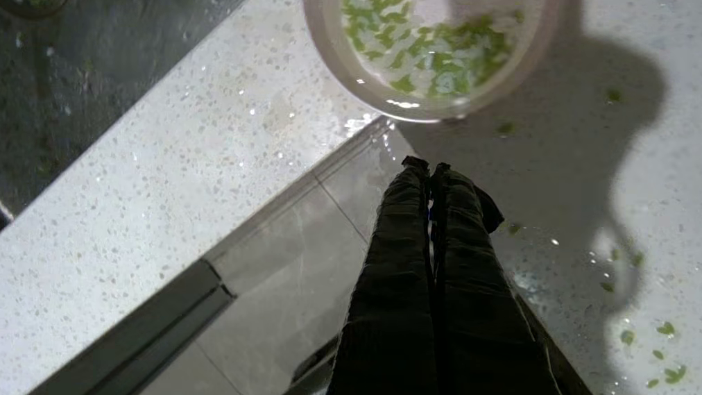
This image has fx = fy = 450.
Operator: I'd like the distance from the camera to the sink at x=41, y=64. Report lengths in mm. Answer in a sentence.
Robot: The sink at x=41, y=64 sits 529 millimetres from the camera.
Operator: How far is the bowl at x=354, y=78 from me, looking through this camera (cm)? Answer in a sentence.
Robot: In camera coordinates, the bowl at x=354, y=78 has a depth of 26.1 centimetres.
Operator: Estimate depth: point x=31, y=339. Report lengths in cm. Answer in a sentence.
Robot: The range from the camera to point x=31, y=339 is 33.5 centimetres.
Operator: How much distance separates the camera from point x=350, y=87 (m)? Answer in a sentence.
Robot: Measured from the camera, point x=350, y=87 is 0.259 metres away.
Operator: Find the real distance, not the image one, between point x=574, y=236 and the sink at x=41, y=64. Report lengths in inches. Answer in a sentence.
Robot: Between point x=574, y=236 and the sink at x=41, y=64, the distance is 22.4 inches.
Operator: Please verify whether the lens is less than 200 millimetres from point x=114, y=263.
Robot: no
